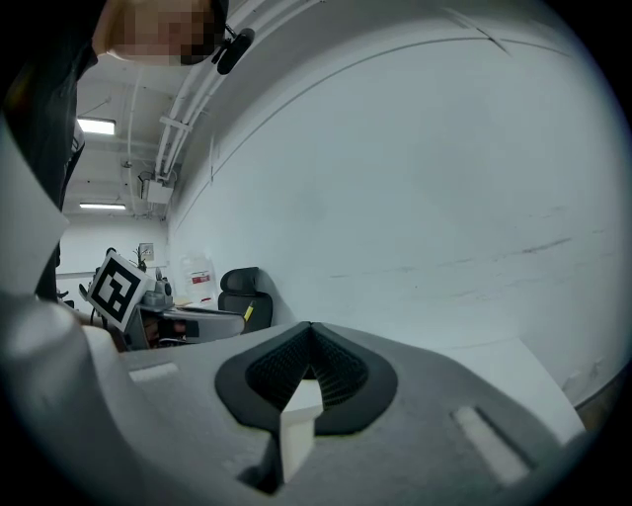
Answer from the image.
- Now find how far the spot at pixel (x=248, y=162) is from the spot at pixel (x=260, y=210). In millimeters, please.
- 409 mm
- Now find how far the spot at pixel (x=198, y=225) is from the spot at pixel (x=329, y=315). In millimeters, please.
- 1784 mm
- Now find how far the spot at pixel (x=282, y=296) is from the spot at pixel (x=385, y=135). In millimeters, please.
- 886 mm
